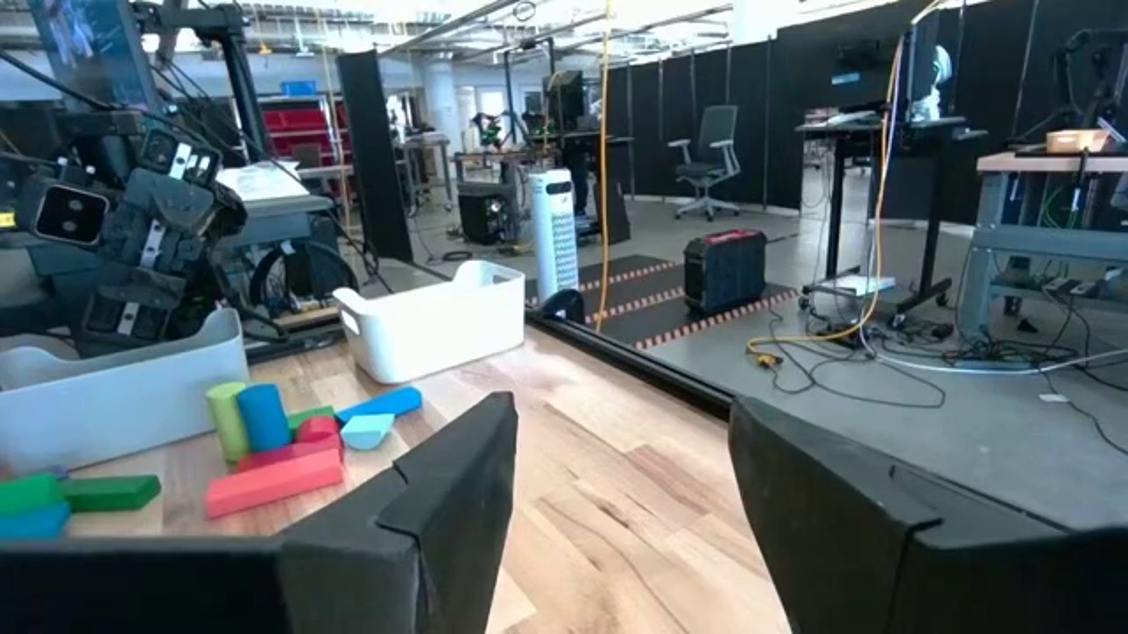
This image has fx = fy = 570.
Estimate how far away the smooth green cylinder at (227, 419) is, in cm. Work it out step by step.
Physical size ≈ 6.7 cm
Endpoints: (226, 384), (230, 462)
Size in pixels = √((230 − 226)² + (462 − 384)²) = 78 px
Distance from the camera = focal length × physical size ÷ size in pixels = 570 × 6.7 ÷ 78 = 49.0 cm
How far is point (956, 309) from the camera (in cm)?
313.4
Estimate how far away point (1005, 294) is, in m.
2.69
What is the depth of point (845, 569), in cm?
7.2
